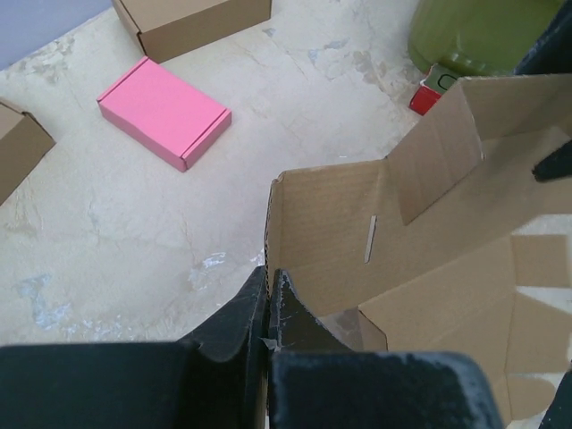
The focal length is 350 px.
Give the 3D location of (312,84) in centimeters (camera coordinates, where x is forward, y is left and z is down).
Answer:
(45.3, -2.7, -17.3)

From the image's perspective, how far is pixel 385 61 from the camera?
47.9 cm

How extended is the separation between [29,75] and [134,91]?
14.5cm

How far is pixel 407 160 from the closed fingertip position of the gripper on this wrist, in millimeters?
77

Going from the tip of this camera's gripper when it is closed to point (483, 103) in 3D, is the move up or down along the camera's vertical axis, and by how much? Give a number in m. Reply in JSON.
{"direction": "up", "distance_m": 0.070}

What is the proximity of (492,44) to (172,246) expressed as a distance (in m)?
0.431

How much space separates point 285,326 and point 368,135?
383 millimetres

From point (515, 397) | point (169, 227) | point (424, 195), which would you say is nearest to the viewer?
point (424, 195)

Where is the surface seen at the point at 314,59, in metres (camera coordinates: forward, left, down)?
(0.468, -0.030, -0.213)

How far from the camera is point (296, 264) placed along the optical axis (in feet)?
0.536

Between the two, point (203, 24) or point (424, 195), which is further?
point (203, 24)

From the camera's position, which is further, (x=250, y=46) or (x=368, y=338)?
(x=250, y=46)

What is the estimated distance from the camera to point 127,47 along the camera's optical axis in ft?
1.465

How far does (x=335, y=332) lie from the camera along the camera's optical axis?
0.345 metres

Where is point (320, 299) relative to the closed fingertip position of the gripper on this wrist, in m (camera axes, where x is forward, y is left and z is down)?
(0.037, -0.023, 0.019)

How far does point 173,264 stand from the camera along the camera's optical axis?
1.162 ft

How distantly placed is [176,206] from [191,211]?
0.70 inches

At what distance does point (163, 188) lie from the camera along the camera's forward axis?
383 mm

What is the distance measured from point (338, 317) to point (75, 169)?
12.83 inches

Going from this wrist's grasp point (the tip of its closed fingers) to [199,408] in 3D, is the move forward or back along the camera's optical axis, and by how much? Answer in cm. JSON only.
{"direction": "back", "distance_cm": 10.6}

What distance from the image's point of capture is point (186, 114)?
1.277 feet

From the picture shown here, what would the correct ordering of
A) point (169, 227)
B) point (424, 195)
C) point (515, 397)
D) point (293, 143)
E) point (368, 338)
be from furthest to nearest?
point (293, 143) > point (169, 227) > point (515, 397) > point (368, 338) > point (424, 195)

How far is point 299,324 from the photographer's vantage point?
8.6 centimetres

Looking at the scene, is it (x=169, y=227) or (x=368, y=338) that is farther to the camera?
(x=169, y=227)

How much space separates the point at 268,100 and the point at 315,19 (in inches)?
6.38

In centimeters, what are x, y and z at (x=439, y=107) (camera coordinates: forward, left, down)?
(13.5, -5.8, -4.3)

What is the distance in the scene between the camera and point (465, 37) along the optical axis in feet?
1.365
